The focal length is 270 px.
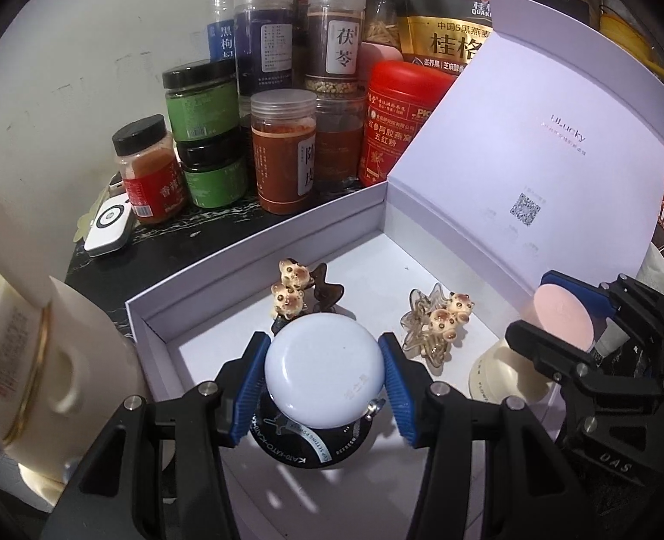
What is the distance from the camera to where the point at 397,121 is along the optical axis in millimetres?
222

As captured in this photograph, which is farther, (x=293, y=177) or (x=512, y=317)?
(x=293, y=177)

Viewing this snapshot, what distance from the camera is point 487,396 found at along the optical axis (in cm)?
13.8

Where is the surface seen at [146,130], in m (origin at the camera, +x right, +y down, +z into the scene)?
(-0.172, -0.129, 0.176)

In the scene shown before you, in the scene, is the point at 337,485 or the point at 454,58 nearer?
the point at 337,485

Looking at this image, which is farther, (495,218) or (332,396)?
(495,218)

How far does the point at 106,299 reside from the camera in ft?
0.60

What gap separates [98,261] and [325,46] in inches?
12.99

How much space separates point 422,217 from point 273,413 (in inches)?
7.07

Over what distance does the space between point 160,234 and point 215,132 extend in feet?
0.40

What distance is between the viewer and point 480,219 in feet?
0.57

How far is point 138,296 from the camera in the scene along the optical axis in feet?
0.41

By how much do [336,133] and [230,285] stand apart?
184mm

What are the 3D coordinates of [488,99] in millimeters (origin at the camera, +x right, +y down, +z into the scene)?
(137, -146, 163)

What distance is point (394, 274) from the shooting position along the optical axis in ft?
0.73

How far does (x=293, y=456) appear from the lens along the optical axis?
4.13 inches

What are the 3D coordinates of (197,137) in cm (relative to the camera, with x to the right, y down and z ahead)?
(-12.4, -12.3, 20.1)

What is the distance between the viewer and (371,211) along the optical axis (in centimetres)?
22.9

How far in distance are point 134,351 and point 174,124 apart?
0.20m

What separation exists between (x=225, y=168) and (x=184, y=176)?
5.6 cm

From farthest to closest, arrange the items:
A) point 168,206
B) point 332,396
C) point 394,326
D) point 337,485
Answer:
point 168,206 > point 394,326 > point 337,485 > point 332,396

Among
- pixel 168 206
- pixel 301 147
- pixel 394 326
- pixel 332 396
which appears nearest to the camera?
pixel 332 396

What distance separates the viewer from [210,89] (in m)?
0.17
